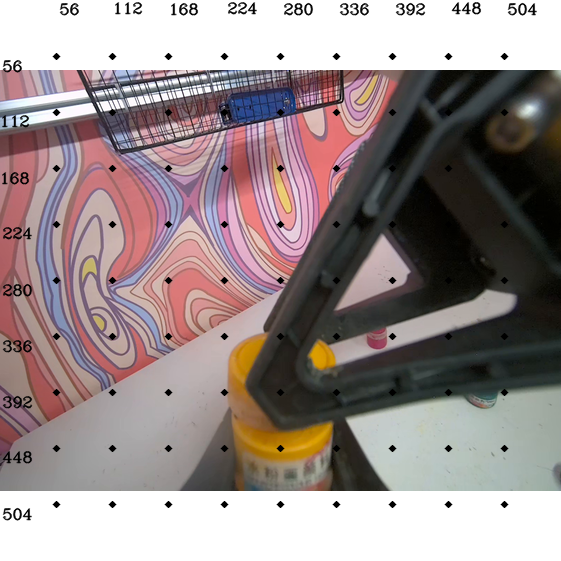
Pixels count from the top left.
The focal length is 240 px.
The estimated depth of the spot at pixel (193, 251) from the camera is fifty-three centimetres.
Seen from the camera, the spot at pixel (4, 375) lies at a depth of forty-two centimetres.
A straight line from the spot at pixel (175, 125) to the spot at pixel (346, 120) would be forty-five centimetres long.
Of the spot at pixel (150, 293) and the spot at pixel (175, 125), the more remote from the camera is the spot at pixel (150, 293).
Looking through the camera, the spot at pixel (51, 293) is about forty-two centimetres away.
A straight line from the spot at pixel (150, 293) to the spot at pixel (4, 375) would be twenty-six centimetres long.
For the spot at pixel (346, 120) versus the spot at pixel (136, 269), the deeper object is the spot at pixel (346, 120).
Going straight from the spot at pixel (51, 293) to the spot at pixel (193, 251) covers twenty-six centimetres.
